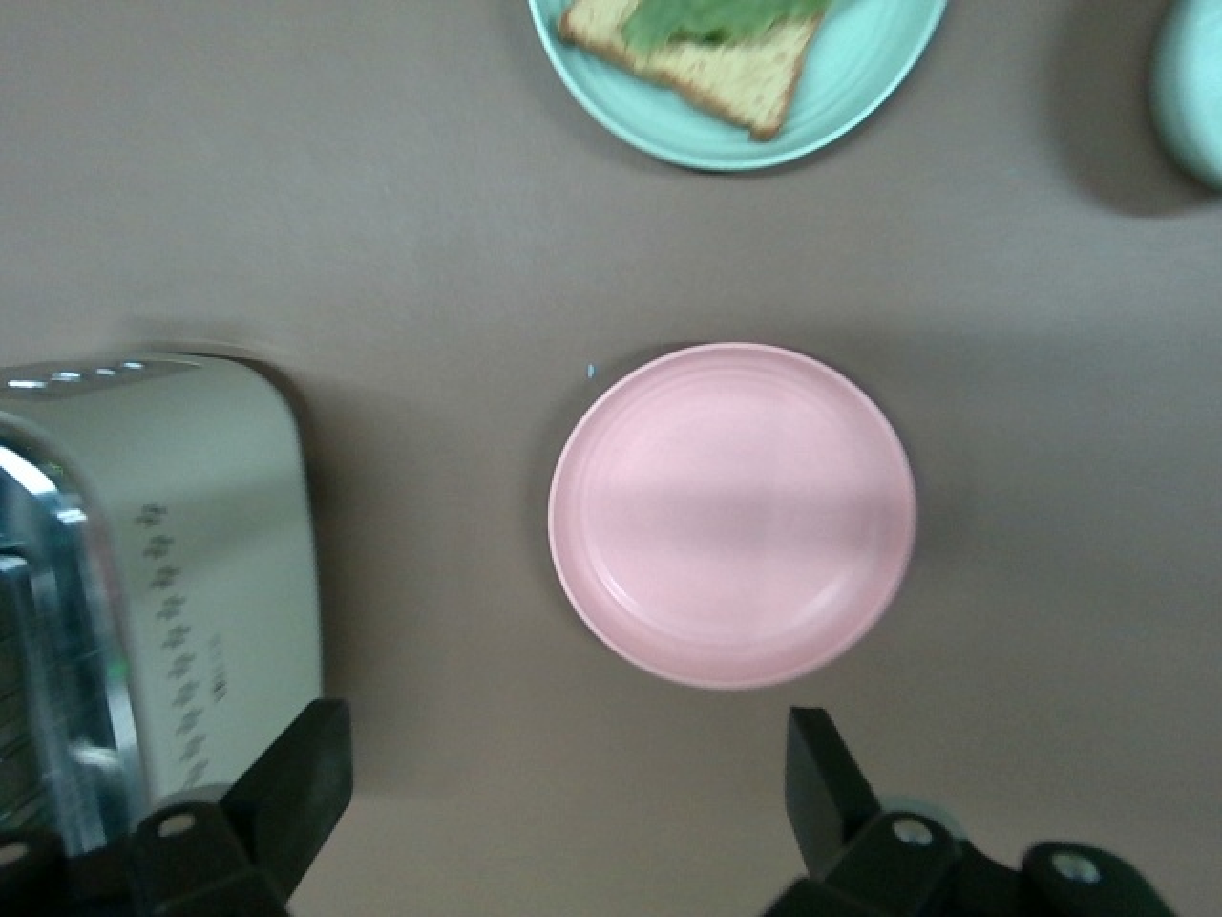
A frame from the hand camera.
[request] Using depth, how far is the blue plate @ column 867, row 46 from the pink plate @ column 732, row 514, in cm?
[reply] Just about 24.9 cm.
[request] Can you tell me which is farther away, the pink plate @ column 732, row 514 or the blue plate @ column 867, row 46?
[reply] The pink plate is farther.
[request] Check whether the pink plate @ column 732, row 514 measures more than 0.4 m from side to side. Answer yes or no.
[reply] no
